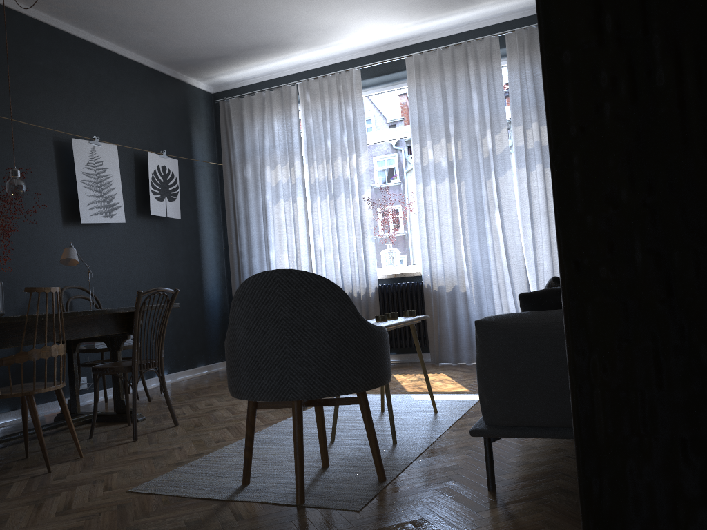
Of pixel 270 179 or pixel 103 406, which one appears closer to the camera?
pixel 103 406

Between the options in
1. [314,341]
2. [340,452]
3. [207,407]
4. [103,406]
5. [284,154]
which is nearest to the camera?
[314,341]

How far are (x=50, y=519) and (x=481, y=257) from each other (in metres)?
3.89

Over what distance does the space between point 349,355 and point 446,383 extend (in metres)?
2.37

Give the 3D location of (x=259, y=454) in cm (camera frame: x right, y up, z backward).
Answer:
(-43, -82, -280)

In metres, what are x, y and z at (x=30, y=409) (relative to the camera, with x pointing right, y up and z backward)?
(-1.48, -0.62, -2.80)

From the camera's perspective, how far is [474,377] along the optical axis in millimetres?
4545

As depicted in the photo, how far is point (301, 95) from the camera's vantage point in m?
5.96

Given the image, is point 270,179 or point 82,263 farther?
point 270,179

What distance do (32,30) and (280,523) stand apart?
4.31 m

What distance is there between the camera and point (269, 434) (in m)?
3.18

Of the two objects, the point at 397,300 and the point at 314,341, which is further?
the point at 397,300

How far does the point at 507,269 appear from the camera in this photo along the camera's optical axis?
17.0ft

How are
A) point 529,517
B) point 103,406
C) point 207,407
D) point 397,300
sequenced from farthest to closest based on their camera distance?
point 397,300
point 103,406
point 207,407
point 529,517

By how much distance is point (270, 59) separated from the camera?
5.92m

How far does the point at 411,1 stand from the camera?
194 inches

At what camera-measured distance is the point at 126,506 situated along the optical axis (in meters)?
2.22

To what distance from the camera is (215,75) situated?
20.4 feet

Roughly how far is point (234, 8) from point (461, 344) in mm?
3332

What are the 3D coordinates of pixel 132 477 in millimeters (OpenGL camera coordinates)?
(-941, -861, -2602)

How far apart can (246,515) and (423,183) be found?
3.88m

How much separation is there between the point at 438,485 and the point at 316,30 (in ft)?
14.2

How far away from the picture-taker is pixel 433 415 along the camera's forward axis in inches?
131
